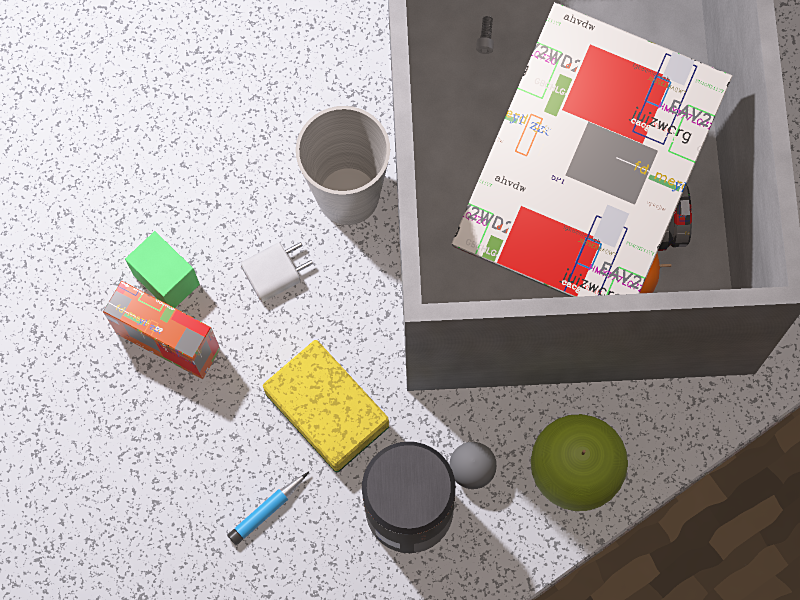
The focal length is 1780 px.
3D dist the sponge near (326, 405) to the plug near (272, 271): 0.13 m
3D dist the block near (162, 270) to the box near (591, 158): 0.38 m
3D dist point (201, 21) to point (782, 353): 0.60 m
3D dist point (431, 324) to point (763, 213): 0.29 m
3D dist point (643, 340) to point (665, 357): 0.06 m
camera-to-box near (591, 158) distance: 1.41 m
